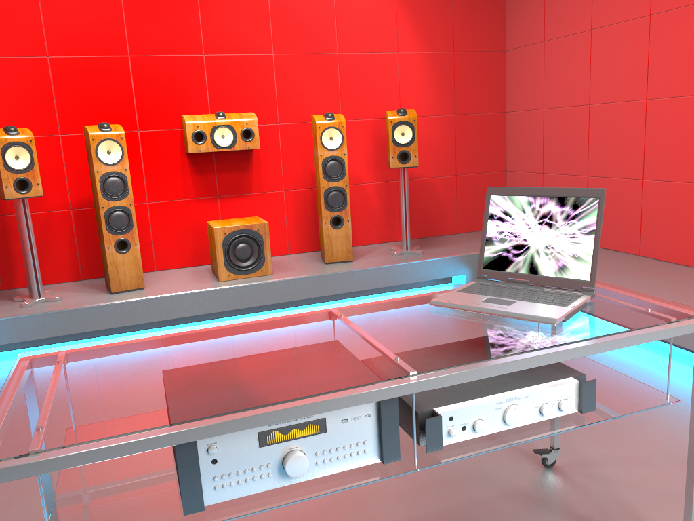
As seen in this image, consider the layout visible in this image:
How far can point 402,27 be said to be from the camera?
4.70m

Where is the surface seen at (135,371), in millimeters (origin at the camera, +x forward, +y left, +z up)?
(1262, 445, -233)

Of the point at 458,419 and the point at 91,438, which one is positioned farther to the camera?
the point at 458,419

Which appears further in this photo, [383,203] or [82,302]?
[383,203]

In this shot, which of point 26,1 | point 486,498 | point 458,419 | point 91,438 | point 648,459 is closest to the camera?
point 91,438

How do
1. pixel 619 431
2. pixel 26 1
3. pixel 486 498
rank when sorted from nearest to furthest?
pixel 486 498, pixel 619 431, pixel 26 1

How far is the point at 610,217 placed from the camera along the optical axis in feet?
13.7

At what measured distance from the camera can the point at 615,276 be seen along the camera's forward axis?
350 centimetres

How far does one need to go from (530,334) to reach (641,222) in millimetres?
3022

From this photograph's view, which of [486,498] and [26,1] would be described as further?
[26,1]

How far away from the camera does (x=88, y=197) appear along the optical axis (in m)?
4.14

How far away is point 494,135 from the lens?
5.15m

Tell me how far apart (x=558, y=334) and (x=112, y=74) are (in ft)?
12.1

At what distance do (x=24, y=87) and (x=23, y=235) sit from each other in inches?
40.4

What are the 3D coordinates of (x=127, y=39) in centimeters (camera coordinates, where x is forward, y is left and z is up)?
(405, 148, 149)

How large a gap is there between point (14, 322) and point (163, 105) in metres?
1.75

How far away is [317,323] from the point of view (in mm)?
1509

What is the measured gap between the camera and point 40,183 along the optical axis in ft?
11.7

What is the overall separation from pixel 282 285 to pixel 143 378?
2.68 m

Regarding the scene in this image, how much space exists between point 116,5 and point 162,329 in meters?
2.16

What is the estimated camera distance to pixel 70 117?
158 inches

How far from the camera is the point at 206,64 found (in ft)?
13.9

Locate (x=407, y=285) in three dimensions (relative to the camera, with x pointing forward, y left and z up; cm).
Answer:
(445, -45, -19)
